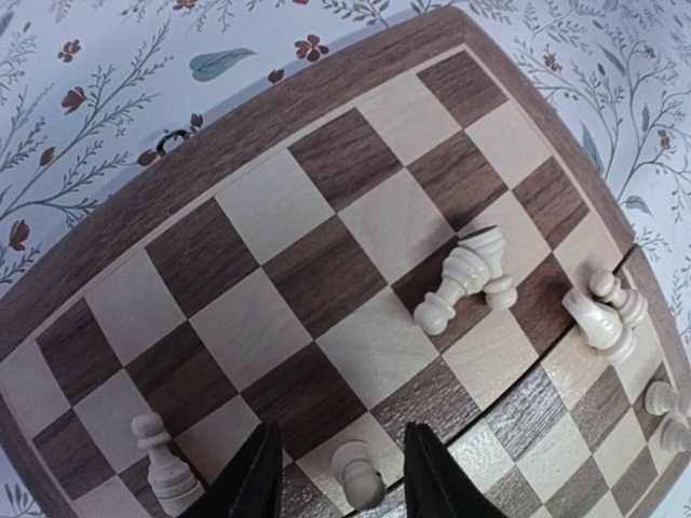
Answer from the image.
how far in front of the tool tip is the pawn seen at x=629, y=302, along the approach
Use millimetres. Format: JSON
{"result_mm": 34}

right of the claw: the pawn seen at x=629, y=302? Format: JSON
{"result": true}

